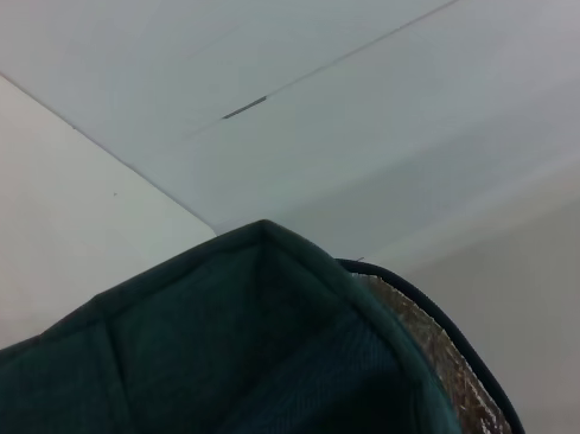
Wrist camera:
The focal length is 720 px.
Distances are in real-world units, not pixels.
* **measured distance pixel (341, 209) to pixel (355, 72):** 37 centimeters
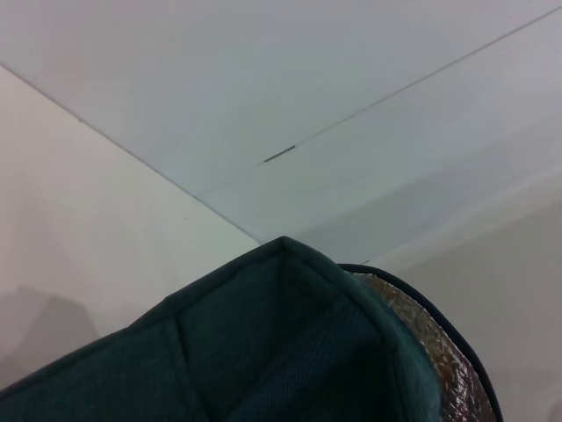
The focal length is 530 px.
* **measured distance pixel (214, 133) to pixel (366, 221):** 53 centimeters
